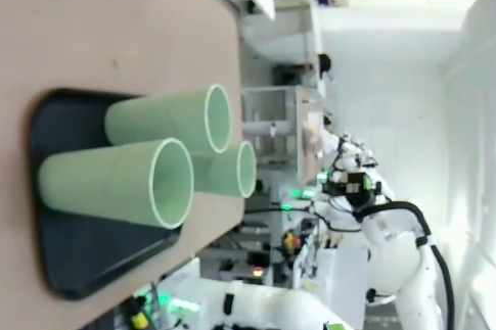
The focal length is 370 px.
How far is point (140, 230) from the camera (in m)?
0.594
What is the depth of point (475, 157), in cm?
348.3
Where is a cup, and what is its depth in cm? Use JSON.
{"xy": [137, 183], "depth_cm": 32.5}
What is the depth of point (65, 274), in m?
0.440
